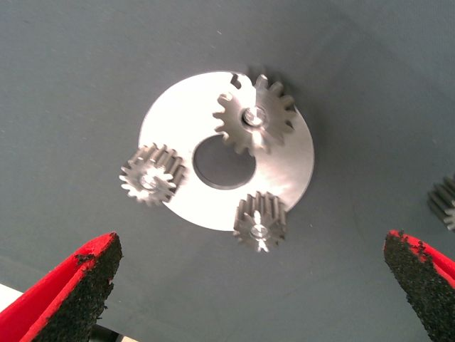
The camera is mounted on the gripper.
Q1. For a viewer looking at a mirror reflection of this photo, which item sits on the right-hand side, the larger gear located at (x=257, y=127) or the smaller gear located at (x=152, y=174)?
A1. The smaller gear

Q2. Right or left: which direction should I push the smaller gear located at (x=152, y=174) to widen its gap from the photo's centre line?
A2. Left

